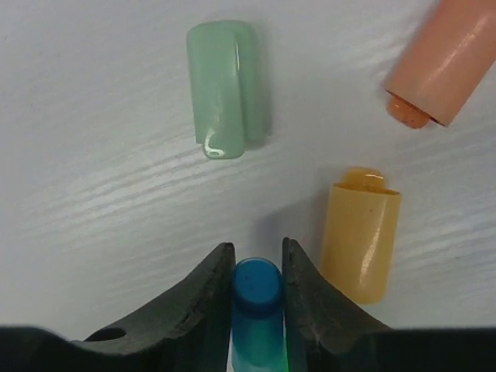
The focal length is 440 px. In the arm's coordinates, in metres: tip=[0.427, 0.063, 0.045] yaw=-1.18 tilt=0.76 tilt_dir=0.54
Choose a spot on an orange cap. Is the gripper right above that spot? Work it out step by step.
Orange cap: at (464, 37)
Going straight down, the gripper lands at: (258, 252)
Error right in the image ≈ 0.064 m
Error up in the image ≈ 0.068 m
Image right, in the arm's axes = (cos(yaw), sin(yaw)) = (cos(-1.18), sin(-1.18)) = (0.381, -0.925)
Image up, in the arm's axes = (-sin(yaw), cos(yaw)) = (0.925, 0.381)
Move = error right × image right + error up × image up = 0.064 × (0.381, -0.925) + 0.068 × (0.925, 0.381) = (0.087, -0.033) m
Target = tip + move = (0.427, 0.063) + (0.087, -0.033) = (0.514, 0.030) m
Length of the move = √(0.087² + (-0.033)²) = 0.093 m
Lined up (within 0.02 m)? 0.093 ≥ 0.02, so no
